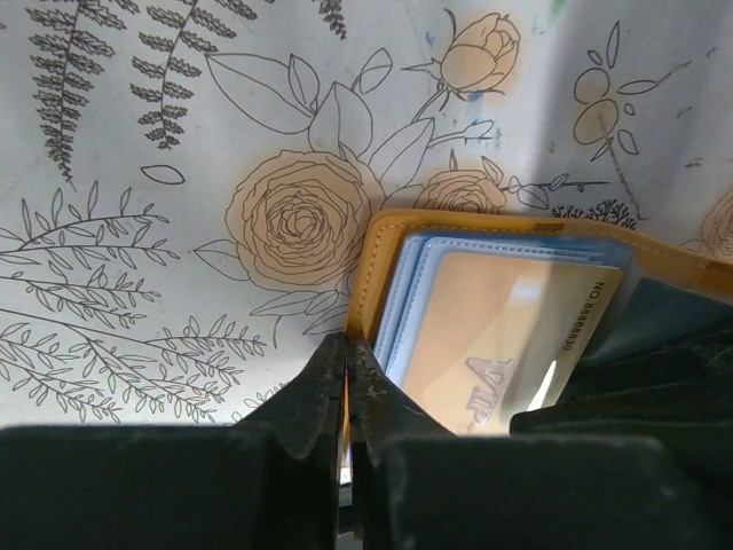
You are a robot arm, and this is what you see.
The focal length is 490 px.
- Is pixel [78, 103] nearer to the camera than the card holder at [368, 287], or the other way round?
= pixel [78, 103]
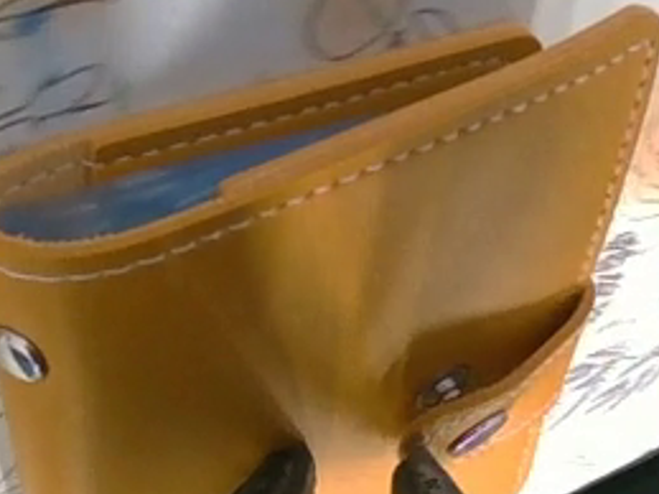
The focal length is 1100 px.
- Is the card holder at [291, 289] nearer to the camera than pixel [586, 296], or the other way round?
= card holder at [291, 289]
